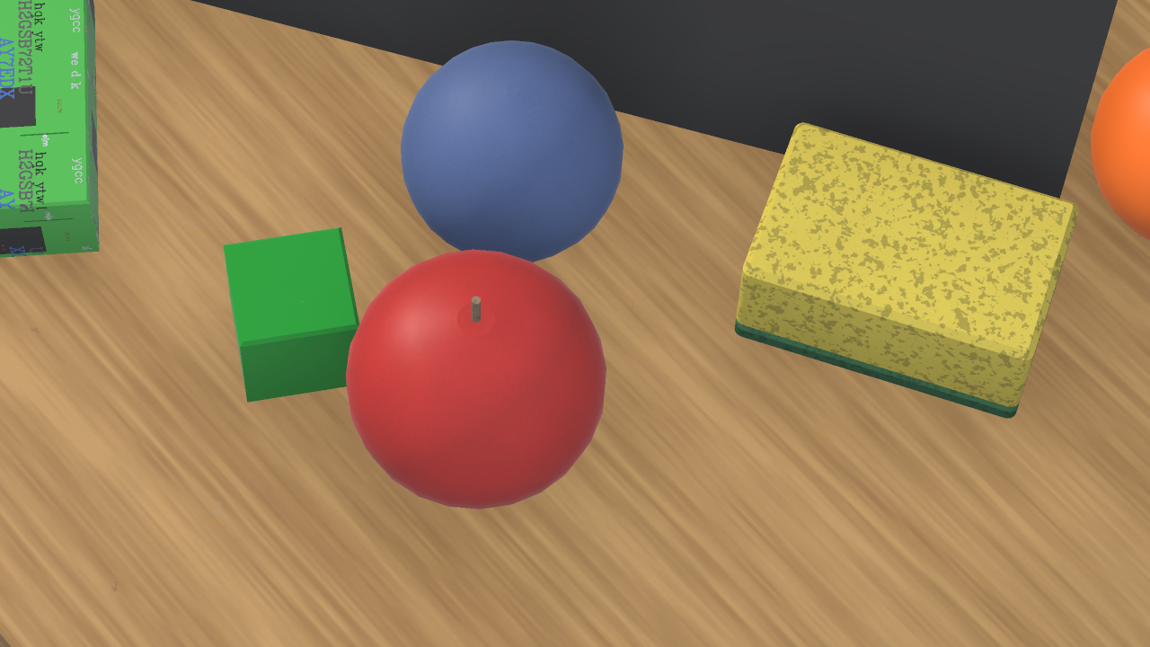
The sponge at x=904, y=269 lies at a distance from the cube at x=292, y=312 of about 17.9 cm.
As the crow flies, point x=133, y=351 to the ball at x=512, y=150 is 13.3 cm.
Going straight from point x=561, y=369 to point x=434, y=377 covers 3.6 cm.
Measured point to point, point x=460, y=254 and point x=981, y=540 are 17.4 cm apart.
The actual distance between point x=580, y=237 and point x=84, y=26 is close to 16.9 cm.
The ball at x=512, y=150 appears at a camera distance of 92.3 cm.
